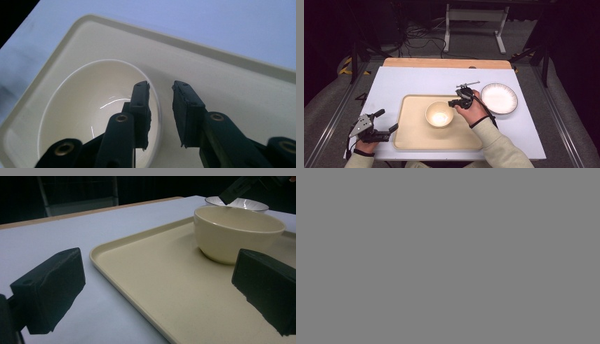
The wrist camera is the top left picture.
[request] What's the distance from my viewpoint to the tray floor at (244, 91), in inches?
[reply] 6.2 inches or so.
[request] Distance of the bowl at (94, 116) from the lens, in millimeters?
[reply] I'd estimate 182 millimeters.
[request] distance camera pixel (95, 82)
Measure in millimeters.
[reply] Roughly 169 millimeters from the viewpoint.
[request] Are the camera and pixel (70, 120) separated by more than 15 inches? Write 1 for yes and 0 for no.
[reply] 0
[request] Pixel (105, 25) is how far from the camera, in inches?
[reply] About 10.2 inches from the camera.
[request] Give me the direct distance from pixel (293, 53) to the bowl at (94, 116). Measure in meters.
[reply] Estimated: 0.229 meters.
